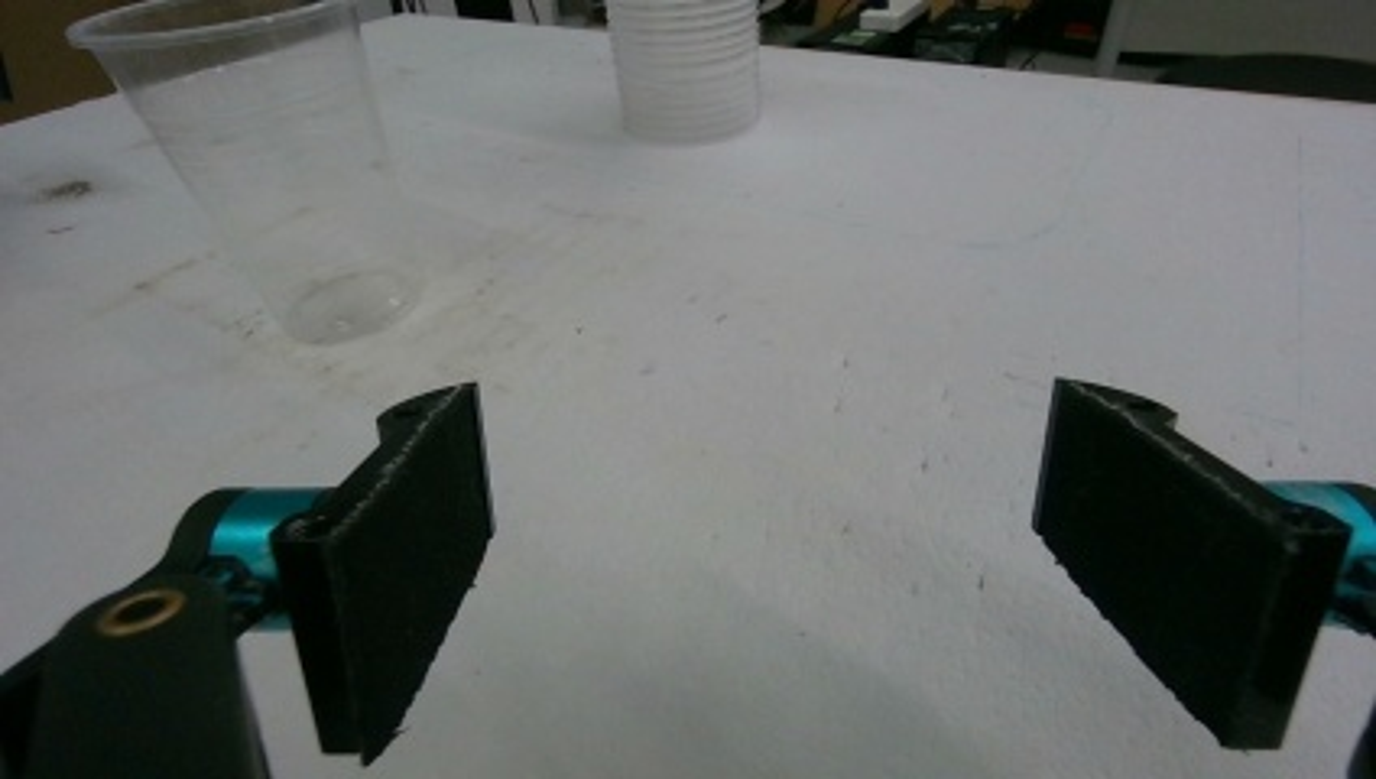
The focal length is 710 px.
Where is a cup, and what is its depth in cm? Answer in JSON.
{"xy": [235, 73], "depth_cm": 17.1}
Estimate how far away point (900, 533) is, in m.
0.152
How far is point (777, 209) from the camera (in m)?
0.273
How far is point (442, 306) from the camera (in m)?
0.237
